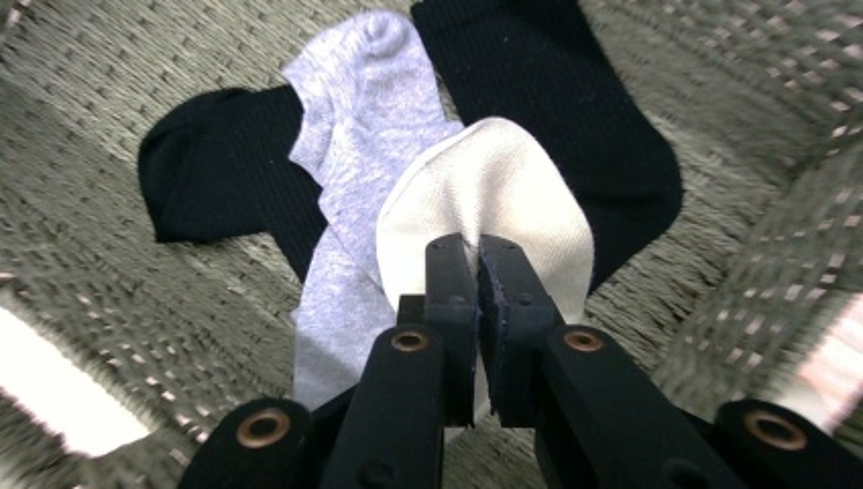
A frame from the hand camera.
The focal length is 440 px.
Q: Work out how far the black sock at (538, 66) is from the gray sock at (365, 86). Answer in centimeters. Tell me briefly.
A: They're about 8.0 cm apart.
